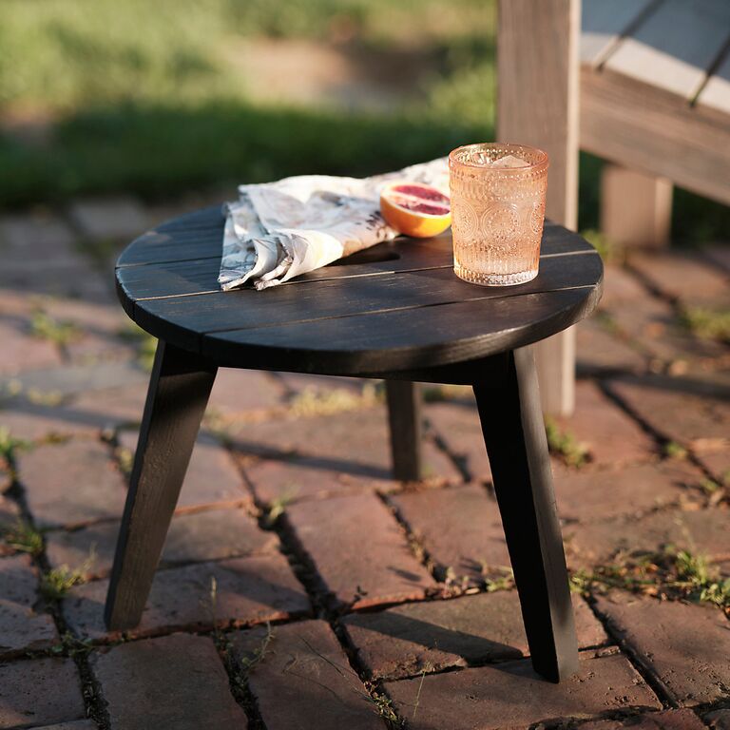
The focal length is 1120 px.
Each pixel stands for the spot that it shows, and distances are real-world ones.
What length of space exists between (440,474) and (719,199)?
873mm

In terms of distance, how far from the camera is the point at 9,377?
2.98 metres

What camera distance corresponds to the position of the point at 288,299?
169 cm

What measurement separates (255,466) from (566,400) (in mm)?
772

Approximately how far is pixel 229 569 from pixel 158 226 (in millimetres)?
666

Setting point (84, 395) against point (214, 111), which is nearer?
point (84, 395)

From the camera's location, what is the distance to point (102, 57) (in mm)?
5969

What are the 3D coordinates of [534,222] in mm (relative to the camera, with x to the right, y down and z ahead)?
(259, -217, 1713)

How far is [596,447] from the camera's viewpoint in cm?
260

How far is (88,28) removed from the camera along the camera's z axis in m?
6.29

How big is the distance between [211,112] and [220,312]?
3768mm

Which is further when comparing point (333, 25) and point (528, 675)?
point (333, 25)

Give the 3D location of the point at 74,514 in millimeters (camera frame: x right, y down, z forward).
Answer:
(-607, 313, 2346)

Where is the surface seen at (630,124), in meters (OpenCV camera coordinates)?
(0.59, -0.53, 2.50)

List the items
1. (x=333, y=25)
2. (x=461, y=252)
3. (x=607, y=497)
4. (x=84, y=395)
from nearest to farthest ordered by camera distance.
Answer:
1. (x=461, y=252)
2. (x=607, y=497)
3. (x=84, y=395)
4. (x=333, y=25)

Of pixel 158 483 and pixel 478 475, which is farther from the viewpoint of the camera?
pixel 478 475

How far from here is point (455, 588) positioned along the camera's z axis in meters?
2.08

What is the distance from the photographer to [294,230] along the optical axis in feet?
5.99

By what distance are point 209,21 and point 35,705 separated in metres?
5.81

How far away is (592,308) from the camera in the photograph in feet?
5.69

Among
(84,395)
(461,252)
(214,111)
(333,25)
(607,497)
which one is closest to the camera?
(461,252)

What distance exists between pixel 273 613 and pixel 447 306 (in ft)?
2.31

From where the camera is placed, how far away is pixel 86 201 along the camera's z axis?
427 cm
